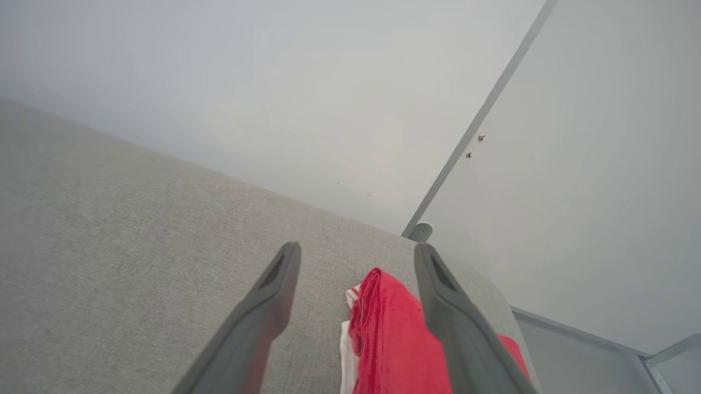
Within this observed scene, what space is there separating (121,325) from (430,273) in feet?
0.753

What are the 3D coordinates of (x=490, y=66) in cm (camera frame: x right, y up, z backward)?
(20.6, 19.2, -41.9)

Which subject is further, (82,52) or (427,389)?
(82,52)

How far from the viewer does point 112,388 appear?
0.173 m

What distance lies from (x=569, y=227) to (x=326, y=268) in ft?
2.127

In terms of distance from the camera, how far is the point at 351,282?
310 mm

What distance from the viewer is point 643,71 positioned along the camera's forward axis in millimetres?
472

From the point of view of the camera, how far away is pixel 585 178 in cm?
59.4

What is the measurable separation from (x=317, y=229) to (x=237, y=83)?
0.293 m

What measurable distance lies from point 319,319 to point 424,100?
1.188ft

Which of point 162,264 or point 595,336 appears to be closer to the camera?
point 162,264

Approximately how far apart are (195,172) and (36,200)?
0.489 feet

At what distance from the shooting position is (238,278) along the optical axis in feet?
0.862

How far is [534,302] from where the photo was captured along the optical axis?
81.7 centimetres

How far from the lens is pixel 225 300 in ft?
0.794

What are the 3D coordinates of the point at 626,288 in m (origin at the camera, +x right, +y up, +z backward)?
(0.755, -0.250, -0.747)

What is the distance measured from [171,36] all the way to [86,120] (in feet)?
0.887

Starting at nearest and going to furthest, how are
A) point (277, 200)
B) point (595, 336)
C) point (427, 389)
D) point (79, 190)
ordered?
point (427, 389) < point (79, 190) < point (277, 200) < point (595, 336)

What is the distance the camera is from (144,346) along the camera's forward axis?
0.645 feet

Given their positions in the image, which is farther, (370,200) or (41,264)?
(370,200)

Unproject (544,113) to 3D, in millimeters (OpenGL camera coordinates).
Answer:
(364, 157, -531)

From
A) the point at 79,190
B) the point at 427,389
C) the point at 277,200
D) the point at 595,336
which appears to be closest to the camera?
the point at 427,389

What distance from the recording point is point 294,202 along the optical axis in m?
0.390
